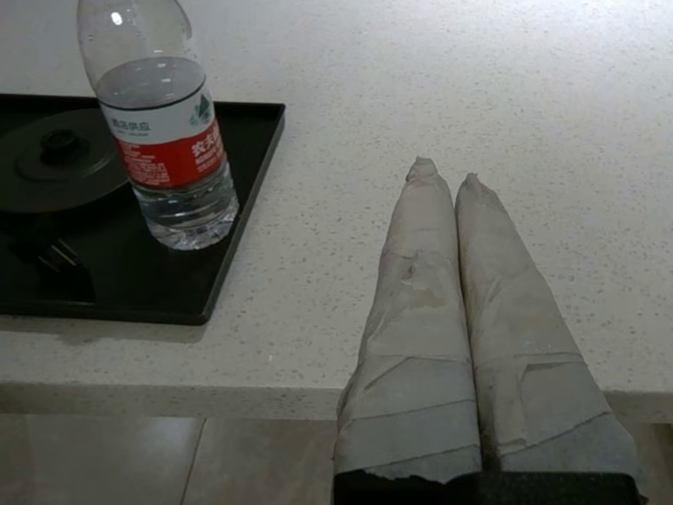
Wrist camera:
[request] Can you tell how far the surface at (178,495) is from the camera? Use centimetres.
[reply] approx. 111.8 cm
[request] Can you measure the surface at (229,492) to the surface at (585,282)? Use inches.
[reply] approx. 36.7 in
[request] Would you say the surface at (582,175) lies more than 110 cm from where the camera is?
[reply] no
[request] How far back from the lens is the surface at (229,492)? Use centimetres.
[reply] approx. 111.0 cm
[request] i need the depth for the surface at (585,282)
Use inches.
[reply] approx. 14.6 in
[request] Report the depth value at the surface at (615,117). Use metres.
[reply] approx. 0.505 m
